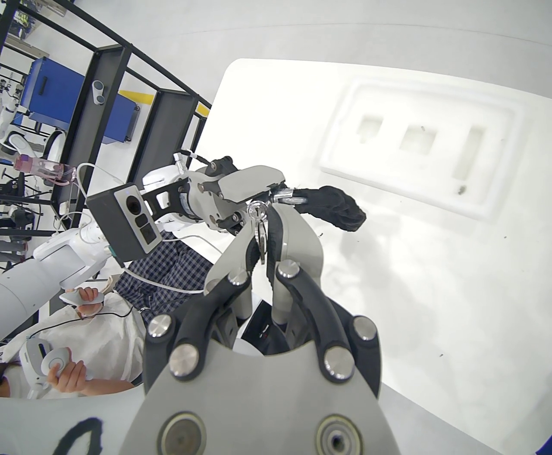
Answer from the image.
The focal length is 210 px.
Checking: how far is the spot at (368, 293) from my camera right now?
0.414 m
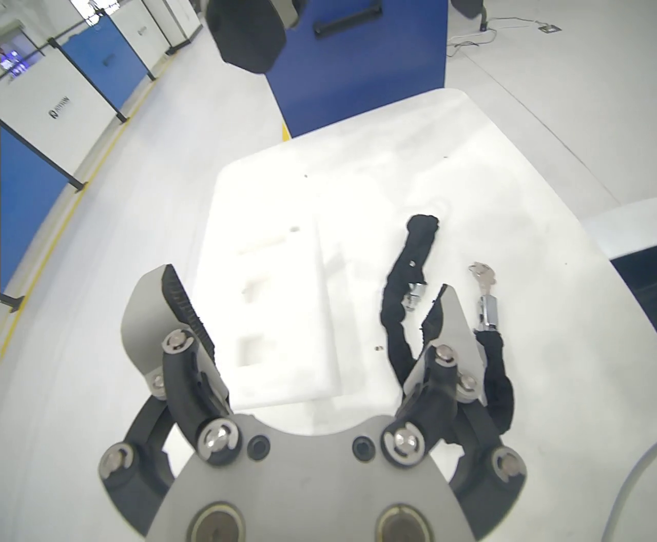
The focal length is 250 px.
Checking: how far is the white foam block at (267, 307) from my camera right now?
0.351 m
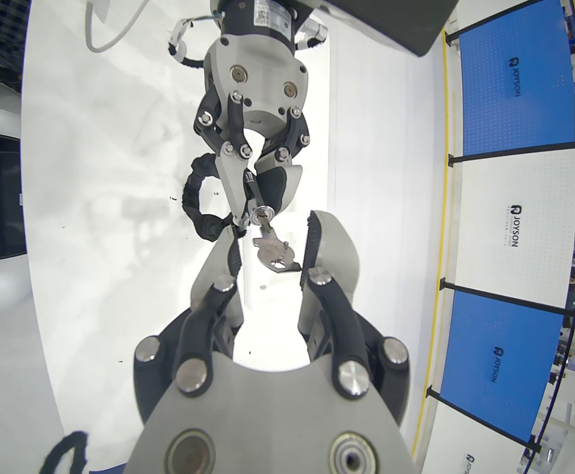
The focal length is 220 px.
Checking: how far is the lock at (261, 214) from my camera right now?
0.162 m
